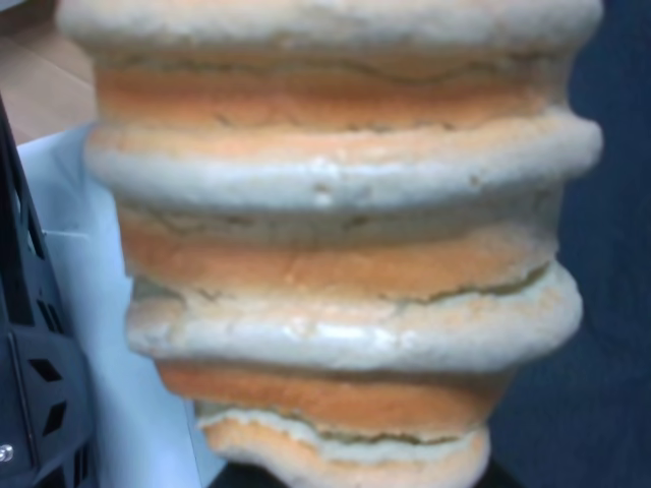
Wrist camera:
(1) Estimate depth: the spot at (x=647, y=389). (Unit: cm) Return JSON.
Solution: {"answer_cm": 31.2}
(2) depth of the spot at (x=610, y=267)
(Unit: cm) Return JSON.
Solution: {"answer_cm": 32.4}
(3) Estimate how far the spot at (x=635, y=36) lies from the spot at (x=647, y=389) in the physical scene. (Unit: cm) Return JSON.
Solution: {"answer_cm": 18.9}
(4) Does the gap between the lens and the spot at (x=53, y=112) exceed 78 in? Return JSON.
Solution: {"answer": false}
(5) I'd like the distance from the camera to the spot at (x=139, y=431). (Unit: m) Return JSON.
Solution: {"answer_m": 0.536}
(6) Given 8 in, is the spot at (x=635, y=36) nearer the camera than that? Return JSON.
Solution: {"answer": false}
